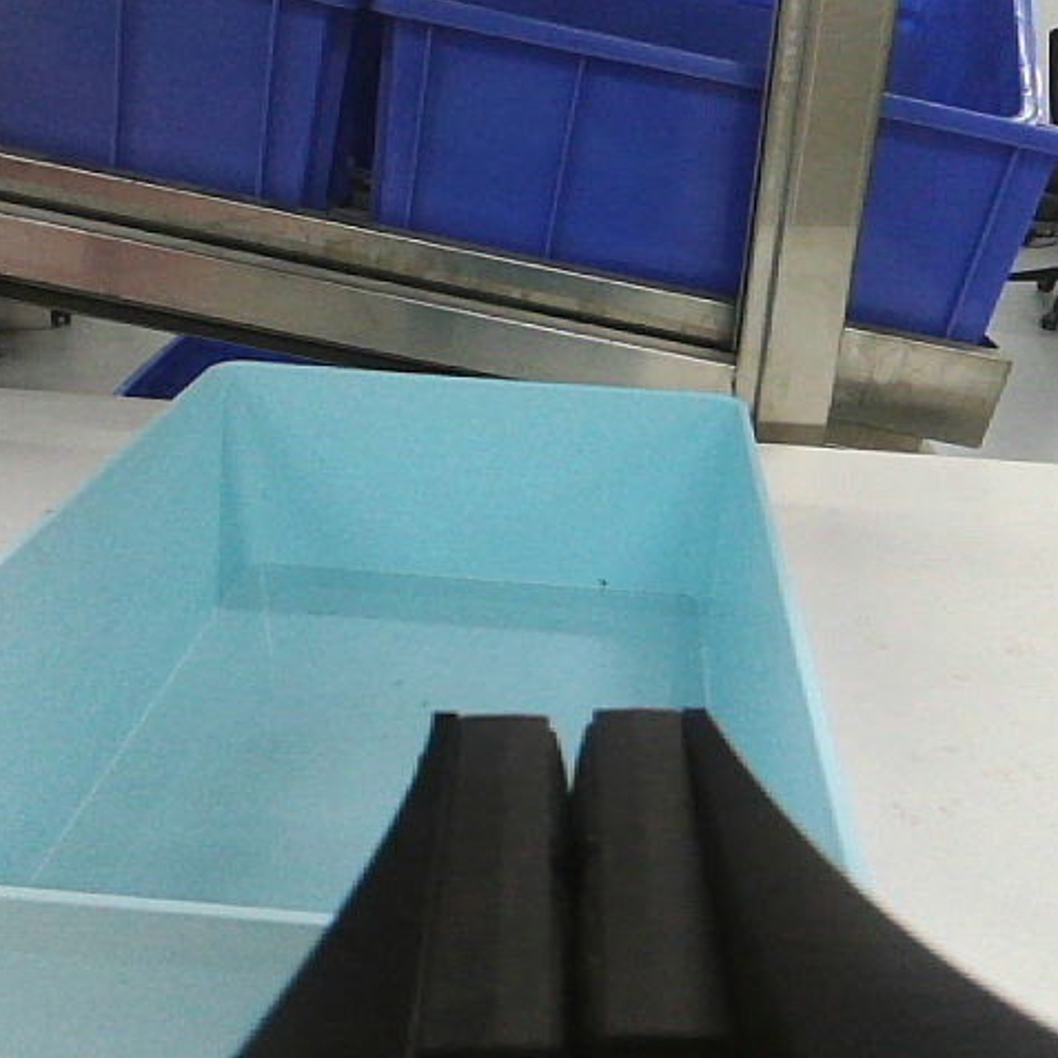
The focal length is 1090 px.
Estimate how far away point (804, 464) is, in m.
0.68
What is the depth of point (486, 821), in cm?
9.0
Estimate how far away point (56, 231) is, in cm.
70.9
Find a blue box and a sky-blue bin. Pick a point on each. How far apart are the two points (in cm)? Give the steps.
Blue box: pixel (214, 92), depth: about 71.3 cm
Sky-blue bin: pixel (573, 127), depth: about 70.1 cm
Difference across the image: about 23.3 cm
Depth difference = 71.3 - 70.1 = 1.2 cm
Total distance = sqrt(difference across the image^2 + depth difference^2) = sqrt(23.3^2 + 1.2^2) = 23.3 cm
